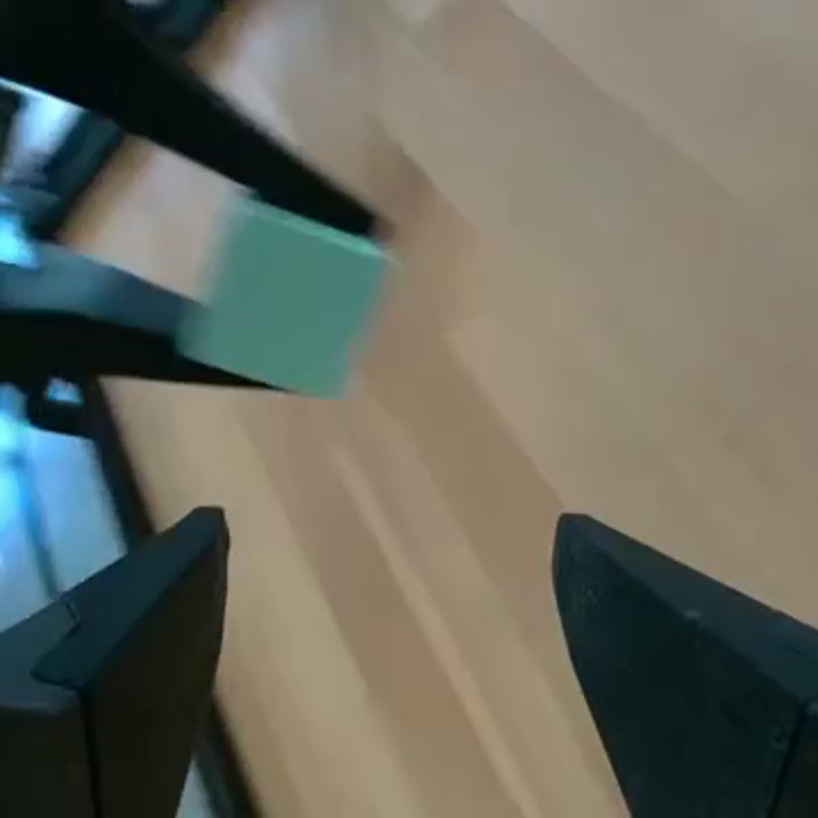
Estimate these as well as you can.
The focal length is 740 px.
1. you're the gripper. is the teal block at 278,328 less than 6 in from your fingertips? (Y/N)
Y
